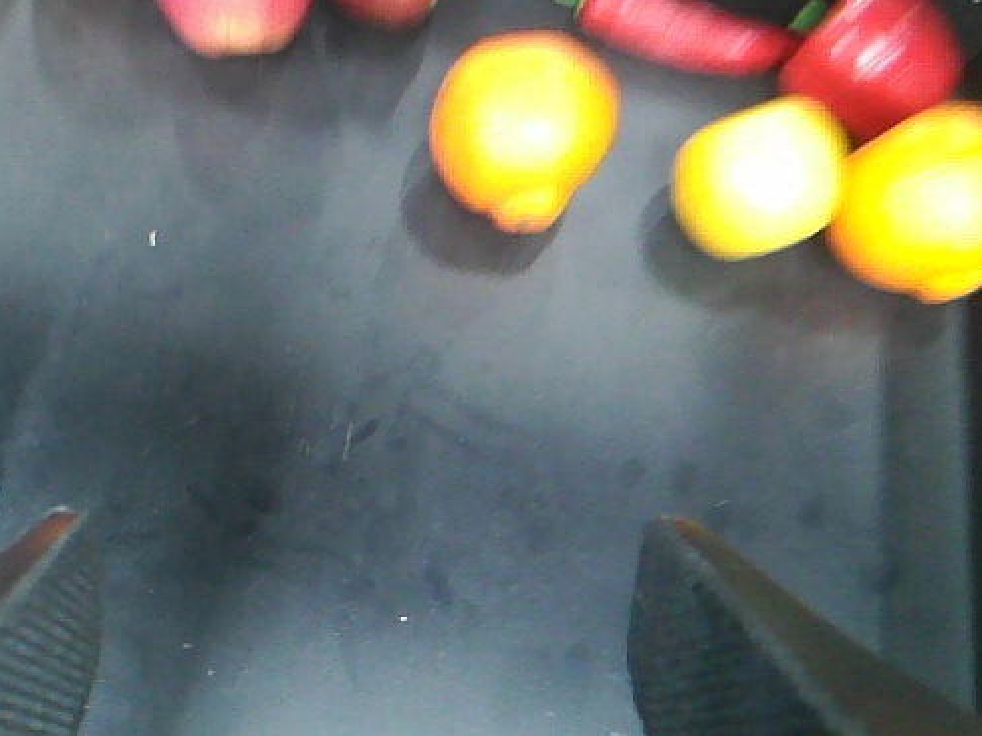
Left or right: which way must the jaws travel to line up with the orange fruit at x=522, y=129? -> Should be right.
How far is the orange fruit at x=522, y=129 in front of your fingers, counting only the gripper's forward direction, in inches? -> Around 15.3 inches forward.
